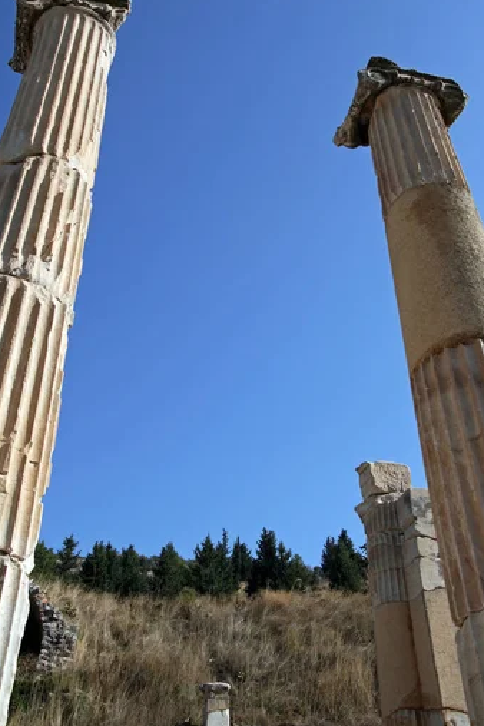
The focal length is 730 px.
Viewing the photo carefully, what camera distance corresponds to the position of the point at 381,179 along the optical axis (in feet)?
22.3

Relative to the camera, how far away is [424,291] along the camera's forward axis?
18.1ft

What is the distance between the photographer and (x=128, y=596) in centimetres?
2768

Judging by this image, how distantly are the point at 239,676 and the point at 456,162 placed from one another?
53.1ft

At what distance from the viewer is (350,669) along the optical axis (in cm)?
1886

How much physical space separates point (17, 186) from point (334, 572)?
30.6 metres

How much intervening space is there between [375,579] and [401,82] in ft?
19.5

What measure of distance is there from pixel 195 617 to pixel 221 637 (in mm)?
1943

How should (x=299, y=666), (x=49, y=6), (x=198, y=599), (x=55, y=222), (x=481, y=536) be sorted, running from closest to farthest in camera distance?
(x=481, y=536) < (x=55, y=222) < (x=49, y=6) < (x=299, y=666) < (x=198, y=599)

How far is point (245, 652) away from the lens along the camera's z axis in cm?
2020

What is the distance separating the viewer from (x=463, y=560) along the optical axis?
4.40 m

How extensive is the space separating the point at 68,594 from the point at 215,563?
10.3 m

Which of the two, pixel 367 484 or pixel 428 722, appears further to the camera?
pixel 367 484

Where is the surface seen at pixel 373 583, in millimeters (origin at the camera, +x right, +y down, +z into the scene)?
(1679, 2825, 9390)

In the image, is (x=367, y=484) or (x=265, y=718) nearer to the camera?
(x=367, y=484)

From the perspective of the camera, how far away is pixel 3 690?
3.70 meters

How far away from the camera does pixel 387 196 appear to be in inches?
260

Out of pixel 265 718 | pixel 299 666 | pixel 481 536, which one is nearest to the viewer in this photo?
pixel 481 536

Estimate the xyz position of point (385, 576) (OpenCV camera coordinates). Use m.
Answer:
(1.80, 2.66, 9.15)

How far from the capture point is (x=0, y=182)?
5677mm

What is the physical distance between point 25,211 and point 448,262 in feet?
10.5

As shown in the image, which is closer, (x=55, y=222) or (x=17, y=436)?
(x=17, y=436)

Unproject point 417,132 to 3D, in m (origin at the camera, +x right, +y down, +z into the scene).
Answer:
(1.65, -2.17, 6.85)
